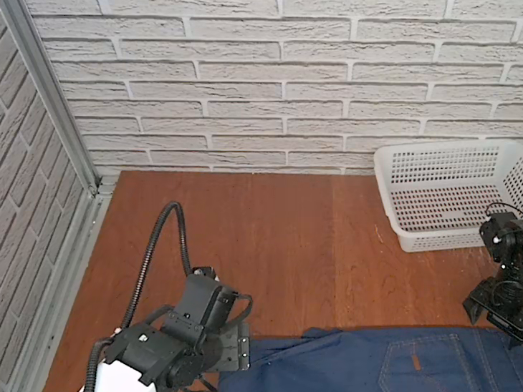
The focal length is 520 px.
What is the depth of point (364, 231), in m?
1.15
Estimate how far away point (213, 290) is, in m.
0.60
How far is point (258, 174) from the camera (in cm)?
126.1
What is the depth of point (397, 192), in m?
1.22
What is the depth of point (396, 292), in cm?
105.6
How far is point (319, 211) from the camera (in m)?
1.18
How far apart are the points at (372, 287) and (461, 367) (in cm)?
24.5
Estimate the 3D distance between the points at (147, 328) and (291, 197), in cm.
69.6
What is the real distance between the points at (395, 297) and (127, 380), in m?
0.64
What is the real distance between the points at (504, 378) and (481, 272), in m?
0.26
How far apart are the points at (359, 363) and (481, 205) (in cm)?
52.6
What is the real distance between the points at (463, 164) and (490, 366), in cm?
50.9
